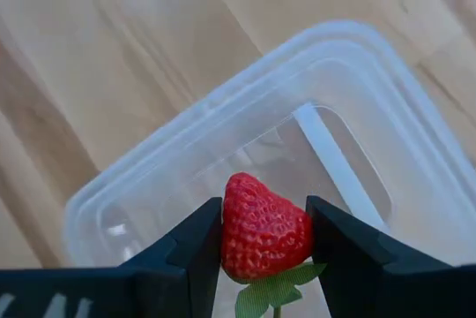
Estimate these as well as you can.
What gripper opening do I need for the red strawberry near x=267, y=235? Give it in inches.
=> 1.1
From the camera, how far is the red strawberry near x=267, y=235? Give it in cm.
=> 8.6
